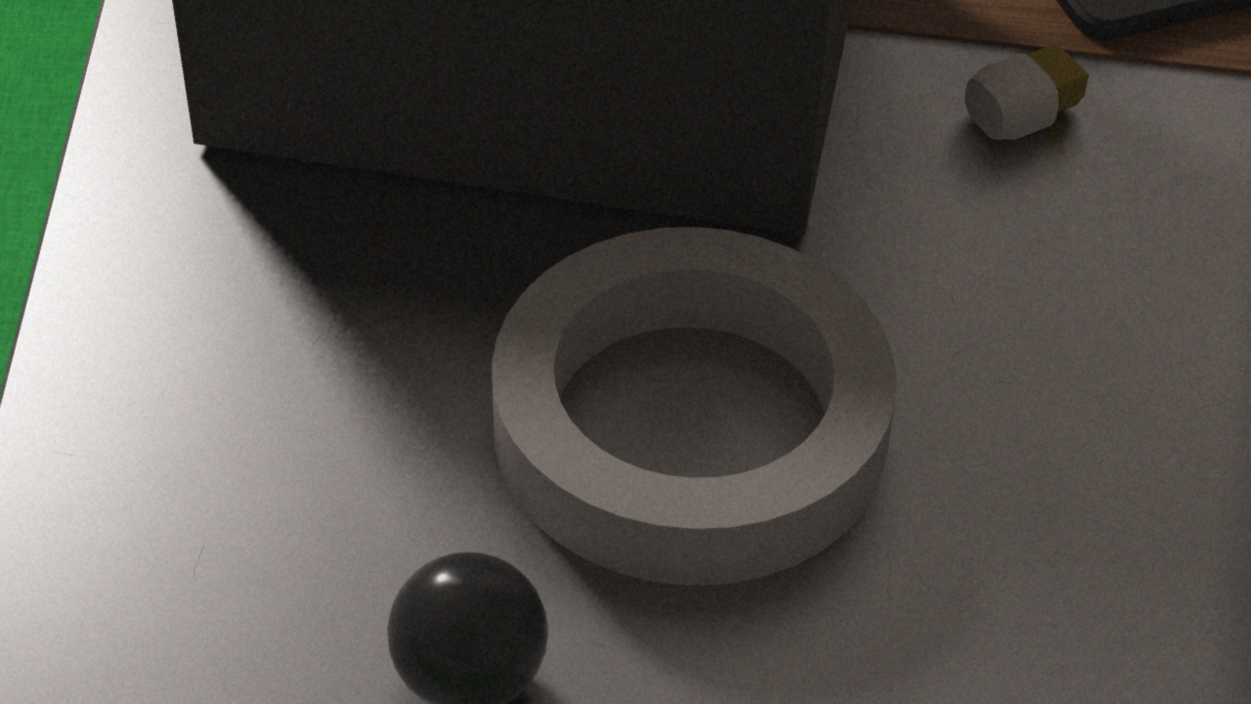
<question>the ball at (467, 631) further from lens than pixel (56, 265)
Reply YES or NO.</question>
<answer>NO</answer>
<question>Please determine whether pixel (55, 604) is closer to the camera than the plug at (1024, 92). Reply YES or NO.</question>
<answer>YES</answer>
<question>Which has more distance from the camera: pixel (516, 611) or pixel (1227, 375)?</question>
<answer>pixel (1227, 375)</answer>
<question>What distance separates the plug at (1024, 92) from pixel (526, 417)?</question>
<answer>20.4 centimetres</answer>
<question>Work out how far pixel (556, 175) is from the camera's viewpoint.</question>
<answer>72.2 centimetres</answer>
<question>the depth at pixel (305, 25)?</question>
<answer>69.7 centimetres</answer>
